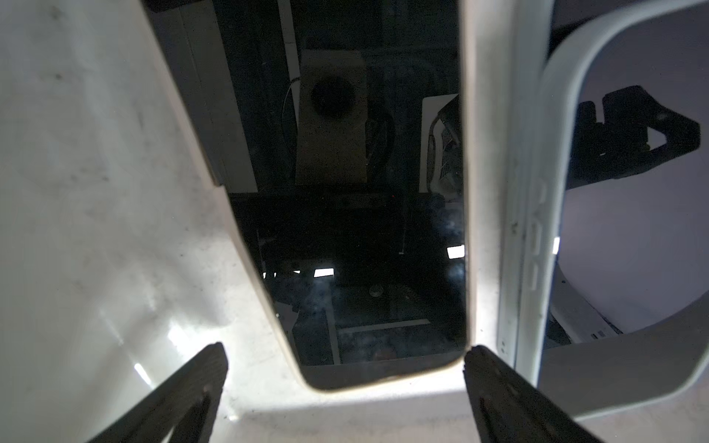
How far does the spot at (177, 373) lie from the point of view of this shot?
The depth is 7.4 cm.

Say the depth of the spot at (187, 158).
Somewhere near 8.1 cm.

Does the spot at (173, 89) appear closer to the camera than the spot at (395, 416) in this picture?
yep

